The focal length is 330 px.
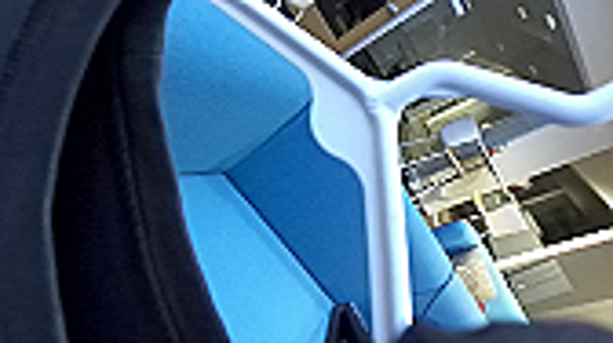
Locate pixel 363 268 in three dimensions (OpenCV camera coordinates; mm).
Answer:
(160, 231, 860)

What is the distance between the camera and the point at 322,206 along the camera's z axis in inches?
31.99

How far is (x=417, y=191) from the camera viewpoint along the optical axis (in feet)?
12.509

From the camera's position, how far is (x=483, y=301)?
1792mm

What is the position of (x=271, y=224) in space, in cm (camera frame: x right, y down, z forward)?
(-8.0, 11.5, 86.0)

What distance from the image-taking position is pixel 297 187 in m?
0.804

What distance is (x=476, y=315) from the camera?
37.98 inches

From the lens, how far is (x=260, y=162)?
2.607ft

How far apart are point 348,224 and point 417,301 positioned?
0.299 meters

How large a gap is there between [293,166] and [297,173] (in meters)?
0.020

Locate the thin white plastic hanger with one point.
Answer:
[377, 184]

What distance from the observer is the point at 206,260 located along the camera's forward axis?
657 mm

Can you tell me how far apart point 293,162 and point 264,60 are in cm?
27.4

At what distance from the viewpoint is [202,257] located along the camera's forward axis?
653mm
